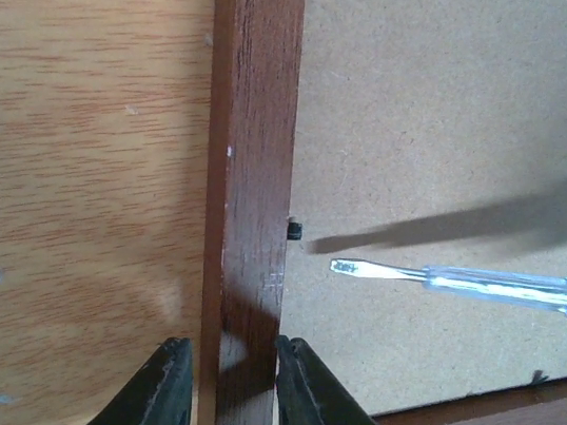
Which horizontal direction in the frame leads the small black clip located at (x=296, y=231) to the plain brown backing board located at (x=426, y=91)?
right
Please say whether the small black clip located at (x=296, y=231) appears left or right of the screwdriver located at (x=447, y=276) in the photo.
left
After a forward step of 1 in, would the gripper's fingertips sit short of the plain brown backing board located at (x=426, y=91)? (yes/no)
Yes.
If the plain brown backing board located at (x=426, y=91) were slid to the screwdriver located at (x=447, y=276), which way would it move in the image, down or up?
down
